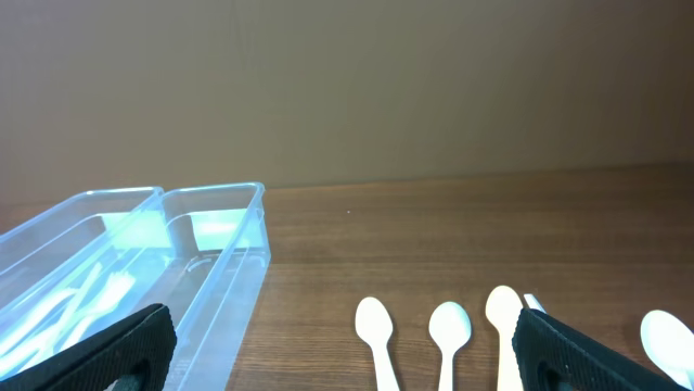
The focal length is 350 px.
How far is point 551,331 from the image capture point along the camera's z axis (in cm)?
7.9

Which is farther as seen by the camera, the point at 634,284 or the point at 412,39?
the point at 412,39

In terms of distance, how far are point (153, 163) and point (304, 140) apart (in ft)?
0.971

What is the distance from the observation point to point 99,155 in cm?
66.3

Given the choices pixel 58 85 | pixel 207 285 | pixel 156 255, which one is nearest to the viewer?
pixel 207 285

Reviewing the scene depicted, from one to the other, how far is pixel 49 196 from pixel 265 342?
0.673 m

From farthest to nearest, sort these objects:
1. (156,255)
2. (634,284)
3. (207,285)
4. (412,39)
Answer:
(412,39), (156,255), (634,284), (207,285)

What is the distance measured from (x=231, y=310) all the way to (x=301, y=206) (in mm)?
277

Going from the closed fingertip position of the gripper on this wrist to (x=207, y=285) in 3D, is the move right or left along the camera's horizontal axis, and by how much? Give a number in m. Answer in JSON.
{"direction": "left", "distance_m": 0.099}

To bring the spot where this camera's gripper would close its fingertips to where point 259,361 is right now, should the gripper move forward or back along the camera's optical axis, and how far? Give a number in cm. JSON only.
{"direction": "forward", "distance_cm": 21.4}

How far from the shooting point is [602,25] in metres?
0.492

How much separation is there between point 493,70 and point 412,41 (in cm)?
13.2

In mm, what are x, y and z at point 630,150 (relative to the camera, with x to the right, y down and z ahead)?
(468, -71, 568)

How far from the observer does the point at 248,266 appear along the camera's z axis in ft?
1.181

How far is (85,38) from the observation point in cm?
56.3

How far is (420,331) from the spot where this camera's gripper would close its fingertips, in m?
0.253

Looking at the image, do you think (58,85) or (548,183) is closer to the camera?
(548,183)

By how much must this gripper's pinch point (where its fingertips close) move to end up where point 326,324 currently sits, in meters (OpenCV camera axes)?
(-0.016, 0.091, 0.245)

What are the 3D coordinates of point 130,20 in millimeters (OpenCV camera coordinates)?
(-333, -271, 544)

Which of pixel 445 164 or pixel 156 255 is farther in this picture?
pixel 445 164

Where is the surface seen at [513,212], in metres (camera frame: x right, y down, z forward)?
(0.237, 0.025, 0.489)

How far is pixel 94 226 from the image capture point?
465mm

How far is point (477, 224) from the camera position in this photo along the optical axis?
18.63 inches

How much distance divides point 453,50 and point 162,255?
1.639 feet

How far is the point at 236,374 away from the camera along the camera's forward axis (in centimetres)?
29.9

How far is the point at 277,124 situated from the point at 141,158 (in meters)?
0.276

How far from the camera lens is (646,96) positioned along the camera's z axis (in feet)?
1.737
